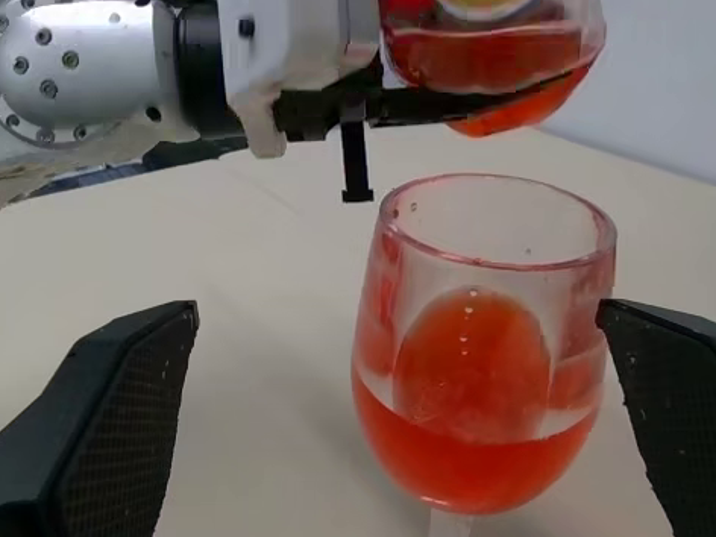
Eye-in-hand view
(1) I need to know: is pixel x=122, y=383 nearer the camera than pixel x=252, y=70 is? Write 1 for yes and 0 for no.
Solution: 1
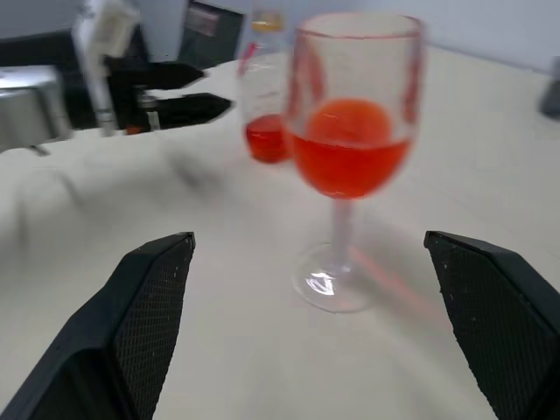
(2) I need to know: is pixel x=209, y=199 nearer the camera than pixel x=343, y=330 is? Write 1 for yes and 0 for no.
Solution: 0
